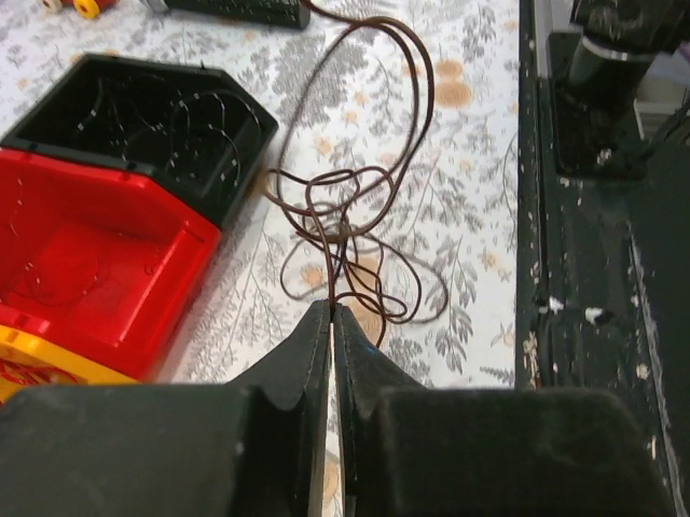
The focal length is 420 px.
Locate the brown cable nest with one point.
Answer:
(343,232)

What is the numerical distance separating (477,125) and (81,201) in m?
0.351

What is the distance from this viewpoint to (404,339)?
29.9cm

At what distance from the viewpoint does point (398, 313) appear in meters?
0.309

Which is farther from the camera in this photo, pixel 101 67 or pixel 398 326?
pixel 101 67

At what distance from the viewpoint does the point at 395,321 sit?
0.306 m

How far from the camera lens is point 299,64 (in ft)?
1.536

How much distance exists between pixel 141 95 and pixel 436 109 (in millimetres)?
274

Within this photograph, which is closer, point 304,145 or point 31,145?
point 31,145

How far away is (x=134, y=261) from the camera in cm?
34.8

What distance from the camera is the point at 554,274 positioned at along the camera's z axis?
31.8 centimetres

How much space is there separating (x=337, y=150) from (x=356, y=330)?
0.307m

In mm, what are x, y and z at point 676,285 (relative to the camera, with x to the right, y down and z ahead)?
(245, 17, 300)

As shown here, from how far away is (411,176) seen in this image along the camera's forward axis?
1.224 feet

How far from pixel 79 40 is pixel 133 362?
481 millimetres

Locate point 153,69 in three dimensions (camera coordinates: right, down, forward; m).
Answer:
(-0.155, -0.164, 0.355)

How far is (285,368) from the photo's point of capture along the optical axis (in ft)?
0.284

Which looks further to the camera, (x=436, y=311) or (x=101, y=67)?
(x=101, y=67)
